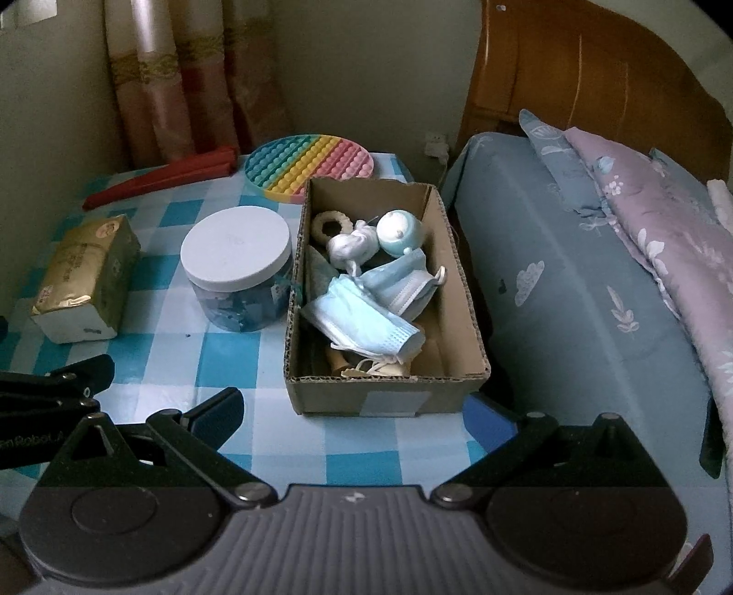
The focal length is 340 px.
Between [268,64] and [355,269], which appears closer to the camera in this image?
[355,269]

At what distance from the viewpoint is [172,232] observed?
37.1 centimetres

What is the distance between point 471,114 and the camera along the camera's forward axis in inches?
35.12

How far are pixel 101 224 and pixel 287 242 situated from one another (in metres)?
0.23

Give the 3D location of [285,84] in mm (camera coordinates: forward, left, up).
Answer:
(927, 236, 762)

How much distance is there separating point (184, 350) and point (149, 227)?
0.699ft

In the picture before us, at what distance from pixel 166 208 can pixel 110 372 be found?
34.4cm

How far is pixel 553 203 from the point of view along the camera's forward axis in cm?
68.2

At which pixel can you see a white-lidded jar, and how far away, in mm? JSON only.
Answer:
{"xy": [238, 274], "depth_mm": 245}

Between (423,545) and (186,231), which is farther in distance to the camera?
(186,231)

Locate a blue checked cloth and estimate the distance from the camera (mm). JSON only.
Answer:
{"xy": [192, 366], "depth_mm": 268}

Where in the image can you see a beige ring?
(330, 224)

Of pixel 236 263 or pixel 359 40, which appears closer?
pixel 236 263

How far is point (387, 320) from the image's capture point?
0.22 metres

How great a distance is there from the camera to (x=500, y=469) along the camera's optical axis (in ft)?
0.22

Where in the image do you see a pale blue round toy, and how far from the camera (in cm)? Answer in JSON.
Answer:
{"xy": [398, 231], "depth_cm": 30.2}

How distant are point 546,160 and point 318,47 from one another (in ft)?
2.54

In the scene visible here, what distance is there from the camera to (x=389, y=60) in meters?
0.88

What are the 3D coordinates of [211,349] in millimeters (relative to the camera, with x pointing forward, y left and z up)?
(280, 128, -30)

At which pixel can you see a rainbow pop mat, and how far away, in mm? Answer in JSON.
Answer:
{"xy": [309, 165], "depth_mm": 454}

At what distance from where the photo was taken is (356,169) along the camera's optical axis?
0.45 meters

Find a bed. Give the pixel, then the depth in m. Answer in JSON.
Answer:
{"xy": [572, 274], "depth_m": 0.552}

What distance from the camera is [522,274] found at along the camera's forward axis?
2.315ft
